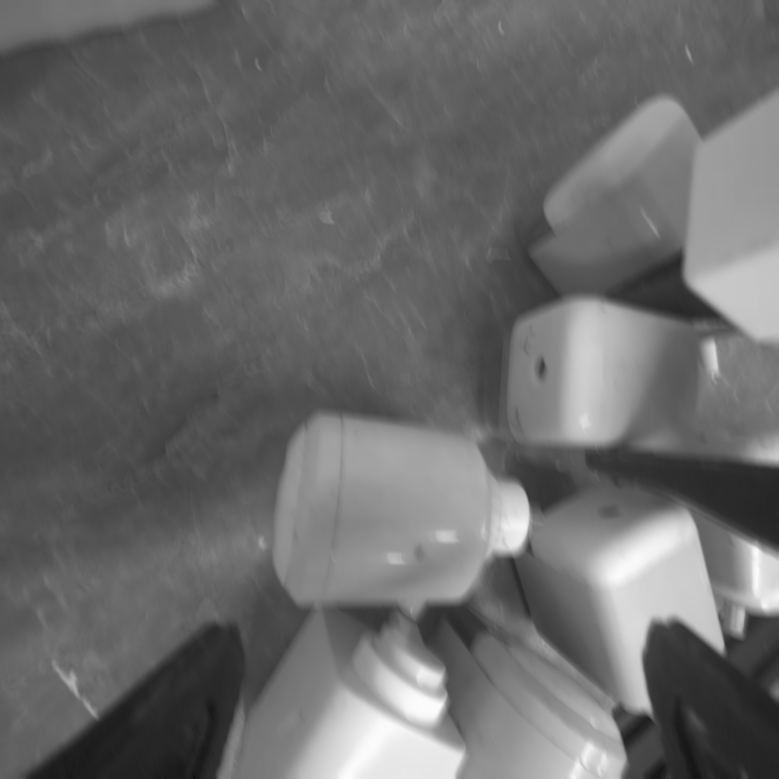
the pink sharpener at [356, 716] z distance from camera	12.8 centimetres
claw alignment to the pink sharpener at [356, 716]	left by 2.5 centimetres and down by 4.9 centimetres
